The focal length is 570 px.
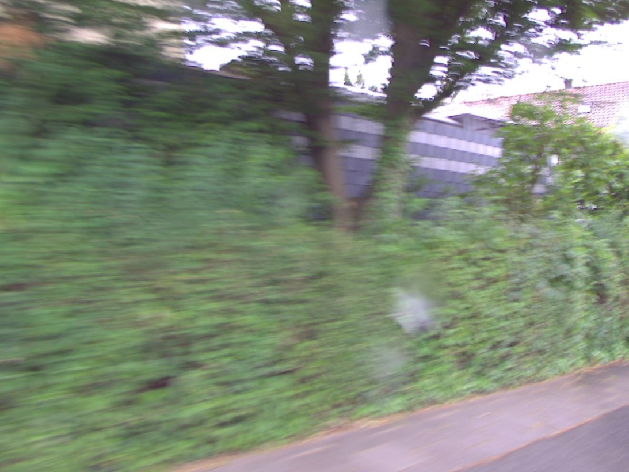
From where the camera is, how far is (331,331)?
4.45 meters

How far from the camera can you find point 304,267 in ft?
14.1

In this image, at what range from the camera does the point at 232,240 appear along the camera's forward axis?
390 centimetres

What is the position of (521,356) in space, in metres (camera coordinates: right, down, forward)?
(2.35, 1.31, 6.29)

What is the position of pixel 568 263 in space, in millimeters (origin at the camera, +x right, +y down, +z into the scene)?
(3132, 330, 6867)

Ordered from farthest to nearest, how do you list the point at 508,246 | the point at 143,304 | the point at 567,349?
the point at 567,349 > the point at 508,246 > the point at 143,304

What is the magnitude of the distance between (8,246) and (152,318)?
87 centimetres

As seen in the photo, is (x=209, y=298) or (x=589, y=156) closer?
(x=209, y=298)

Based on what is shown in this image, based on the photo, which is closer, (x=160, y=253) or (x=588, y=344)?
(x=160, y=253)

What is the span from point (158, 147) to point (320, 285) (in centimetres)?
182

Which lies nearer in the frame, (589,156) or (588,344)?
(588,344)

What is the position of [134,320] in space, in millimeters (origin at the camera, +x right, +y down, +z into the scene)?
(-1076, 491, 3469)

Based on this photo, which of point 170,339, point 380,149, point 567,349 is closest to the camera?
point 170,339

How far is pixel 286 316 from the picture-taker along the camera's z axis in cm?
413

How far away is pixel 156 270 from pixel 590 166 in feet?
25.1

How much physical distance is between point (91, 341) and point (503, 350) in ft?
14.4

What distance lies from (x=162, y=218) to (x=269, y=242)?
80cm

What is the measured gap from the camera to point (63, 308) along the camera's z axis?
3350 millimetres

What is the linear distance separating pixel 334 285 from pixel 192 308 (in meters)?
1.23

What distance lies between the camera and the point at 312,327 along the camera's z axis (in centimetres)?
431

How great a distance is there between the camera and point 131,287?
11.2 feet

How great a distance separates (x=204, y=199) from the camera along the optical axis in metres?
4.26

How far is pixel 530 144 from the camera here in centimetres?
884
